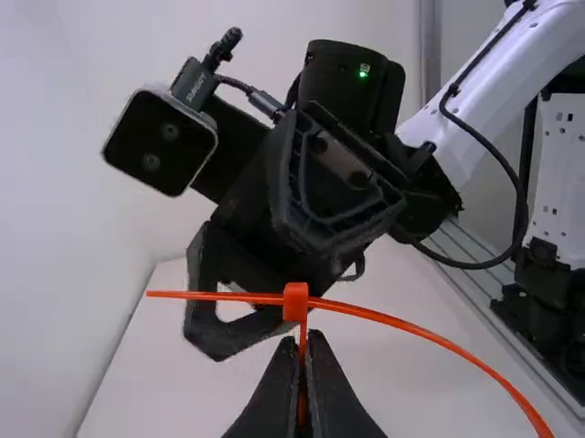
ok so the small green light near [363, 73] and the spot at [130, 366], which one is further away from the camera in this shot The spot at [130, 366] is more distant.
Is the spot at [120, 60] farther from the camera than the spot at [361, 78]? Yes
